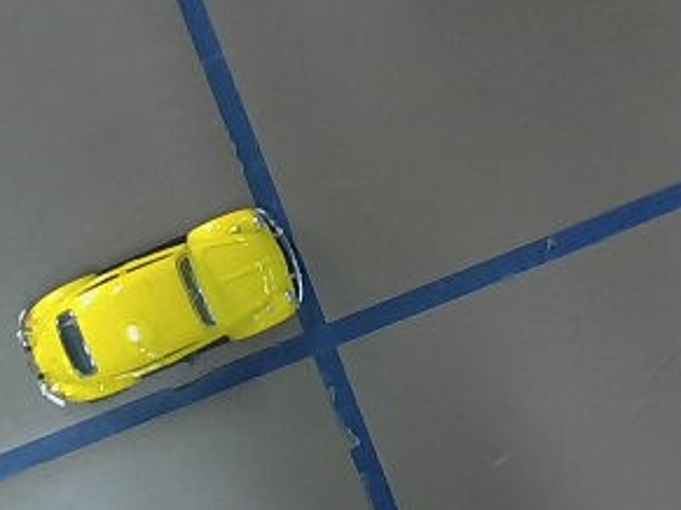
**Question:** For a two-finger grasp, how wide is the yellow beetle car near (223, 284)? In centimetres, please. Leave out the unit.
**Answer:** 4.2

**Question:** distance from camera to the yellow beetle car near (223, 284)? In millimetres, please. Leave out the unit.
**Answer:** 409

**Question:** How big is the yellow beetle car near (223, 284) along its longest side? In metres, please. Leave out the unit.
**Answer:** 0.110

